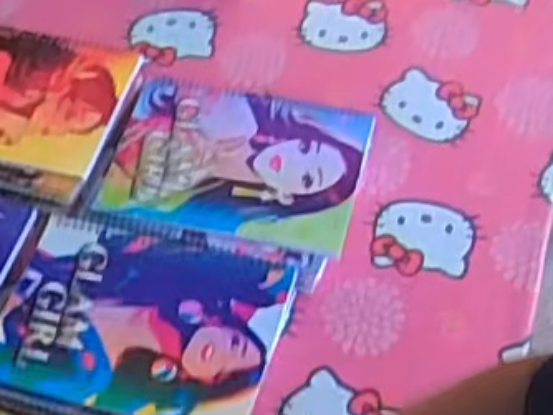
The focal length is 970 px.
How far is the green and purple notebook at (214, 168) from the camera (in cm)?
78.0
